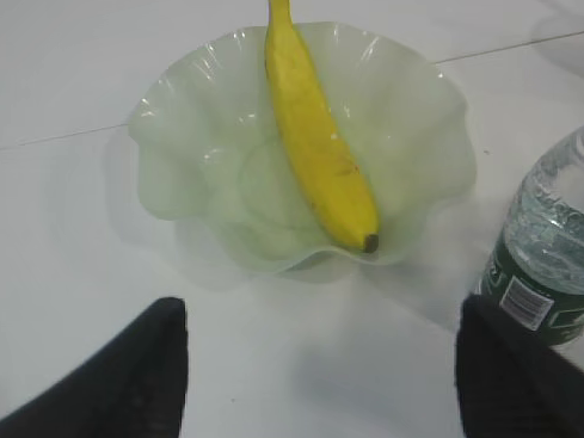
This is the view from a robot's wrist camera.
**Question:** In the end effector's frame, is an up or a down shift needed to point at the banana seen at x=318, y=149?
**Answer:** The gripper should go down.

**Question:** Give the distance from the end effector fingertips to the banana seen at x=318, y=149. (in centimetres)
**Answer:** About 26.5 centimetres from the banana seen at x=318, y=149.

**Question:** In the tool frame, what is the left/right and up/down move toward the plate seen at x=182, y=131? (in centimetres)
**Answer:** It's 9.2 centimetres to the left and 3.7 centimetres down.

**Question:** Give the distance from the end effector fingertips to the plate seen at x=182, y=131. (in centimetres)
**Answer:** About 30.0 centimetres from the plate seen at x=182, y=131.

